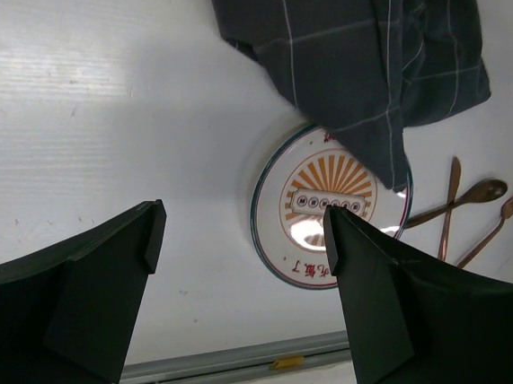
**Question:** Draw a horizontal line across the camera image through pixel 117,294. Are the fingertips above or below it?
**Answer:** above

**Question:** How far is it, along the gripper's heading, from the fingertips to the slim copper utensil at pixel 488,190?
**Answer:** 19.8 cm

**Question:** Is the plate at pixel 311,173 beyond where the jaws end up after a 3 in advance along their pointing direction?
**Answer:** yes

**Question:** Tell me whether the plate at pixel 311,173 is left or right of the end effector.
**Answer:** right

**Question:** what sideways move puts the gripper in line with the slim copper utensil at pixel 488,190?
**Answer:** right: 31.4 cm

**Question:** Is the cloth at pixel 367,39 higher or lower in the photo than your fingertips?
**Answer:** higher

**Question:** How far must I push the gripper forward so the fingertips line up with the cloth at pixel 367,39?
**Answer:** 19.8 cm

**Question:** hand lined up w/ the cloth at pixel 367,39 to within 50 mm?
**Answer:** no

